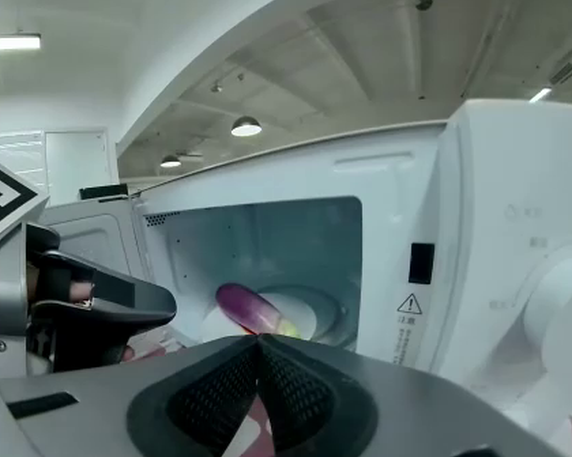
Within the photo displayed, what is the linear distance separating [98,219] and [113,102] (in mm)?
3686

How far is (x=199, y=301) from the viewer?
324mm

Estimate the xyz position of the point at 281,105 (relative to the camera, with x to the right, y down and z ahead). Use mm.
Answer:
(-64, -2983, 4566)

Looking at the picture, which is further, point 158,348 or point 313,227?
point 313,227

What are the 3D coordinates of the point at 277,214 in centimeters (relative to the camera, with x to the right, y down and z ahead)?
(-1.9, -3.1, 43.5)

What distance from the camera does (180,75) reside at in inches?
54.94

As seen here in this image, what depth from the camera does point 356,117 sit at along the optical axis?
4964mm

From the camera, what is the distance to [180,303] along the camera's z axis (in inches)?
11.59

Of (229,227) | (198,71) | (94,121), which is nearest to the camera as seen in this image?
(229,227)

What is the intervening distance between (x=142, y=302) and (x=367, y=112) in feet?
19.718

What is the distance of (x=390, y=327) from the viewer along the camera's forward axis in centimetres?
11.5

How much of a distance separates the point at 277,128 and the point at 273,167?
635.8cm

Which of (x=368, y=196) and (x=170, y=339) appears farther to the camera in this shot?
(x=170, y=339)

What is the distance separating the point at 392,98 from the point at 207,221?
5918 millimetres

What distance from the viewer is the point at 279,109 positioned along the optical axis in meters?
4.745

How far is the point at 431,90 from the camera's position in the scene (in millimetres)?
3791

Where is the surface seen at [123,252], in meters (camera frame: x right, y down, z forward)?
(-0.220, 0.032, 0.228)

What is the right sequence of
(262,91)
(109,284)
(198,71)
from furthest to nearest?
1. (262,91)
2. (198,71)
3. (109,284)

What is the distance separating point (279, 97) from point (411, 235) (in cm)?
507.9

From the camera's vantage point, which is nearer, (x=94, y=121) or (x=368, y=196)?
(x=368, y=196)

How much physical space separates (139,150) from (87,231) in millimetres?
5611

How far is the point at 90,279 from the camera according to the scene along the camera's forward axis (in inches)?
3.71

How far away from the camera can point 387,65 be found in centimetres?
328.8
